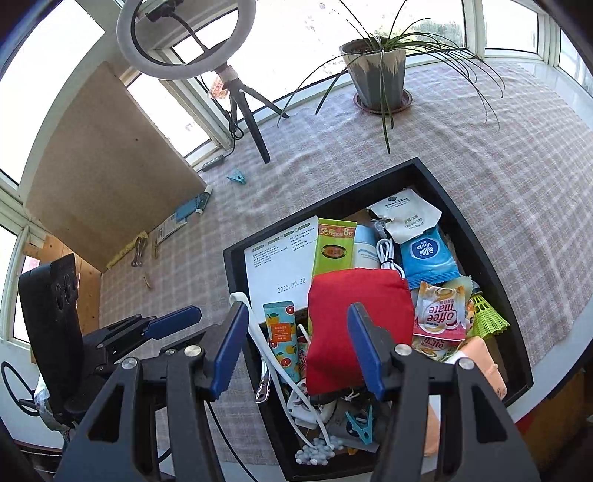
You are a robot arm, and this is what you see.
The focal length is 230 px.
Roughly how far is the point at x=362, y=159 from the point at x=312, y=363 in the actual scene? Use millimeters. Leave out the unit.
323
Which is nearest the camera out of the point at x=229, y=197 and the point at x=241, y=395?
point at x=241, y=395
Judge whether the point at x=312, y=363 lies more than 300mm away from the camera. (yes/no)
no
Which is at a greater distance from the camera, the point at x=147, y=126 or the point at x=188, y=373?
point at x=147, y=126
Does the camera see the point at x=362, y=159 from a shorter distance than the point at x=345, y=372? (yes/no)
no
